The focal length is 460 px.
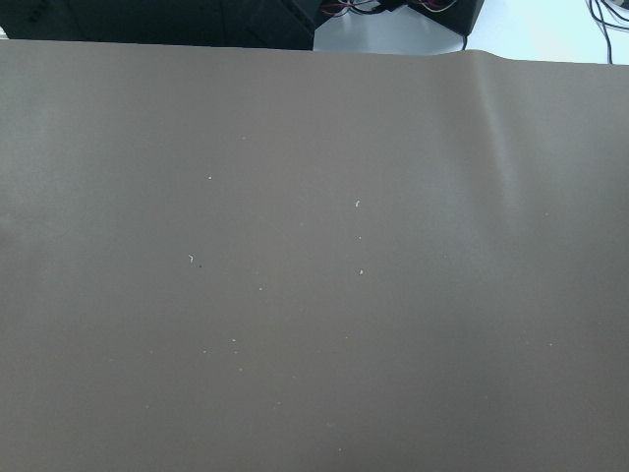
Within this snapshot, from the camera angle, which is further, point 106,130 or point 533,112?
point 533,112

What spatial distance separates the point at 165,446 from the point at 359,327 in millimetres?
178

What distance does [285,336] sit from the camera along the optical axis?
1.271ft

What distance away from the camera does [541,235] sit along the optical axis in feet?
1.463

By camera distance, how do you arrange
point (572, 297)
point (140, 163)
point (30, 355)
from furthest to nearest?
point (140, 163)
point (572, 297)
point (30, 355)

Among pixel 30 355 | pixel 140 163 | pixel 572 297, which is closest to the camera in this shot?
pixel 30 355

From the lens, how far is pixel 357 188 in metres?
0.455

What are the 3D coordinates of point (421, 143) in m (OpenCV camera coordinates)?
(0.112, -0.101, 0.484)

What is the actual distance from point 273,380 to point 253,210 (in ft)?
0.517

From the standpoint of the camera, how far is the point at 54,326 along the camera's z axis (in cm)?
37.8

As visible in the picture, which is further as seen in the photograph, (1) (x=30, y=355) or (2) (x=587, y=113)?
(2) (x=587, y=113)

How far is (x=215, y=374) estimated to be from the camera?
0.371 m

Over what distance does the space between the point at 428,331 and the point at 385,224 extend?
0.108 metres

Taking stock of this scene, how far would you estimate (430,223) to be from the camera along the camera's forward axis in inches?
17.47

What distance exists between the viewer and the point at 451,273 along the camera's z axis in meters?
0.422

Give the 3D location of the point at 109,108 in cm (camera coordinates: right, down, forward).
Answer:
(-21.4, -13.5, 47.6)

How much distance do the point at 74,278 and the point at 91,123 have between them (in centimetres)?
16.9

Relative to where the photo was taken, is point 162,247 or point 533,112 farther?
point 533,112

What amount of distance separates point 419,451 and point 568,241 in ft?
0.819

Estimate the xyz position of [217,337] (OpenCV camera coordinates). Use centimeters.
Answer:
(-8.2, 8.3, 38.4)

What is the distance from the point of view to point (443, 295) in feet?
1.355

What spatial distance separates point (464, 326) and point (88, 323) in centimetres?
32.1

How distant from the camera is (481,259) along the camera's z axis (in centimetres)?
43.1
